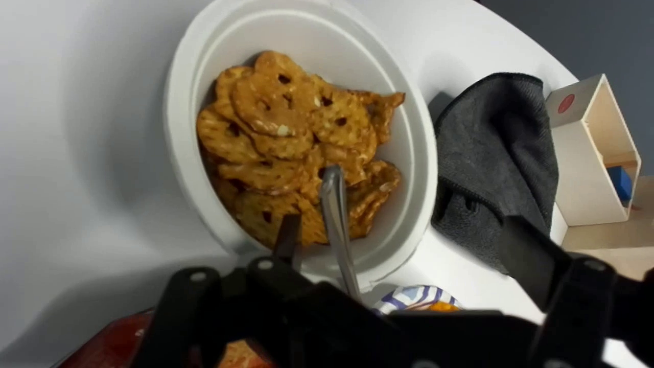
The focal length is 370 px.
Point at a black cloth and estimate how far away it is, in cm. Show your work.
Pixel: (498, 169)
Edge pixels: (493, 267), (497, 73)
Size in pixels = √((497 - 493)² + (267 - 73)²) = 194 px
Actual size ≈ 16.2 cm
Depth = focal length × actual size / size in pixels = 370 × 16.2 / 194 = 30.9 cm
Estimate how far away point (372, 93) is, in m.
0.232
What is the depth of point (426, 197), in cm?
21.6
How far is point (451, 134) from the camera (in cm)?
30.1
